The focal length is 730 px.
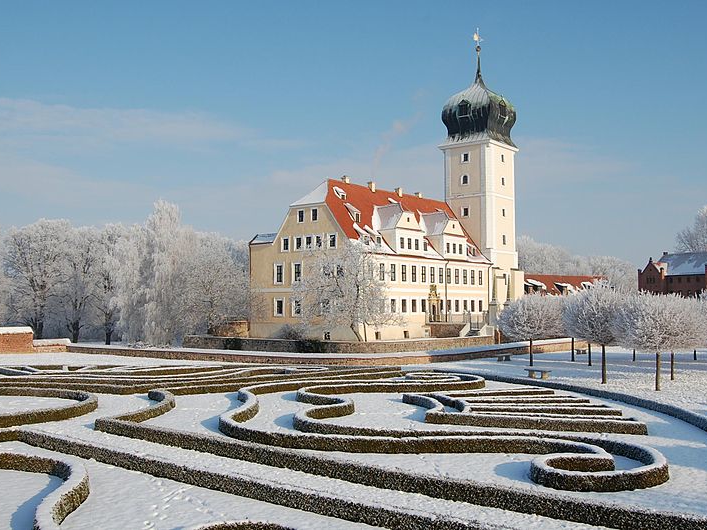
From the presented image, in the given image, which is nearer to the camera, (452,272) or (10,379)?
(10,379)

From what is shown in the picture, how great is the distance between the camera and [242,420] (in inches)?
723

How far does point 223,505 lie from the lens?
11.8 m

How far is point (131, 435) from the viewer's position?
16313 mm

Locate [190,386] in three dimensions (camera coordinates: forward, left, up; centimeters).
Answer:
(2450, 547, -408)

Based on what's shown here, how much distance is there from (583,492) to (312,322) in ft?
119

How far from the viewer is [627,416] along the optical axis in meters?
20.4

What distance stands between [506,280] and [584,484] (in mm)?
52120

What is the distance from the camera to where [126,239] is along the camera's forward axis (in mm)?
62147

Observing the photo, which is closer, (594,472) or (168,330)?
(594,472)

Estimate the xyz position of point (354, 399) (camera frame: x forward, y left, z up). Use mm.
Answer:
(24020, -35, -4452)

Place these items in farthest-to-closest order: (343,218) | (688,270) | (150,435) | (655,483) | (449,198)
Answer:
(688,270), (449,198), (343,218), (150,435), (655,483)

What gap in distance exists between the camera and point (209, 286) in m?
52.6

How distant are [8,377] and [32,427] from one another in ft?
37.6

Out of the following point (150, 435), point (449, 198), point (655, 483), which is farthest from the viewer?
point (449, 198)

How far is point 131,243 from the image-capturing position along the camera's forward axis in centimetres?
5349

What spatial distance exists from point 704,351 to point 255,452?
41454 millimetres

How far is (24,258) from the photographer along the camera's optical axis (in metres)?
62.8

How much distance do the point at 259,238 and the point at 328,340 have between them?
41.2 ft

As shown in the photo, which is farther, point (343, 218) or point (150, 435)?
point (343, 218)

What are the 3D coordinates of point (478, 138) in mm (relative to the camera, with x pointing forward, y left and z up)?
(62159, -10749, 10877)

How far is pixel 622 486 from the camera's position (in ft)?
41.2

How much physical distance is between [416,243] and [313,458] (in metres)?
41.8
